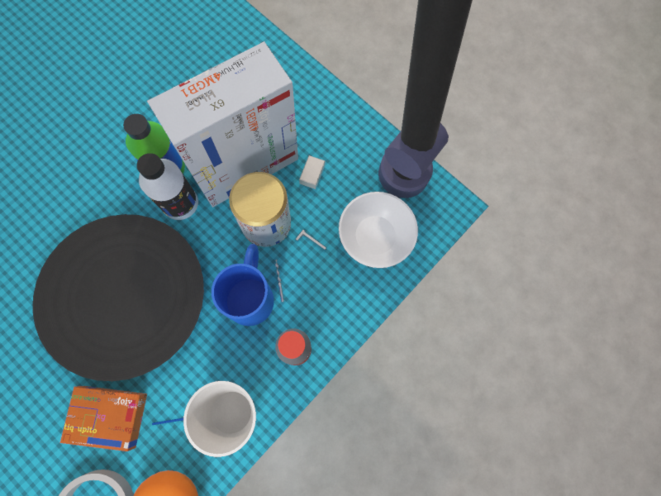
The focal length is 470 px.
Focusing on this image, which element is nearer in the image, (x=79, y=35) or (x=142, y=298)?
(x=142, y=298)

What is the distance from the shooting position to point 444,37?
42.1 centimetres

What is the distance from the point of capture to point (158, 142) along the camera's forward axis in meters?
0.622

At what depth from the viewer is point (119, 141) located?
2.393 feet

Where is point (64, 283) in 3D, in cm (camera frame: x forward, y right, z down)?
(66.2, -37.5, 4.9)

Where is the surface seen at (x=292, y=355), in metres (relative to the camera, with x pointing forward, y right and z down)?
(0.524, -0.042, 0.119)

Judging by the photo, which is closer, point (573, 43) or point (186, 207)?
point (186, 207)

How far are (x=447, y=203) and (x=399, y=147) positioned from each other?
0.159 metres

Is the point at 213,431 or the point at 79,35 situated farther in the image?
the point at 79,35

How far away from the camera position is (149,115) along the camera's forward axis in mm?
743

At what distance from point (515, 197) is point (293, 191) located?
994mm

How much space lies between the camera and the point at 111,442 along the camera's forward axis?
0.594 meters

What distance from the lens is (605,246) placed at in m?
1.447

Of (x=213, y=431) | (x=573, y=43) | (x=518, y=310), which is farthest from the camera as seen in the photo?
(x=573, y=43)

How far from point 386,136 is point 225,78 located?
0.981 feet

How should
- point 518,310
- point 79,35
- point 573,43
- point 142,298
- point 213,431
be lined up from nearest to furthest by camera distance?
point 213,431
point 142,298
point 79,35
point 518,310
point 573,43

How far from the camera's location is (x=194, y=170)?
1.913 feet

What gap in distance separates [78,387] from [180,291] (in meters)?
0.174

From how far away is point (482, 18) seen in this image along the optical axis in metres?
1.643

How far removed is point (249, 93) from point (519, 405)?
1.180 m

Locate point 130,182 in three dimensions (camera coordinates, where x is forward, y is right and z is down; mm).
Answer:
(714, -303, -100)

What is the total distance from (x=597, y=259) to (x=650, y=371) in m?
0.347

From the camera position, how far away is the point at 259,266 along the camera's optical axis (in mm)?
687
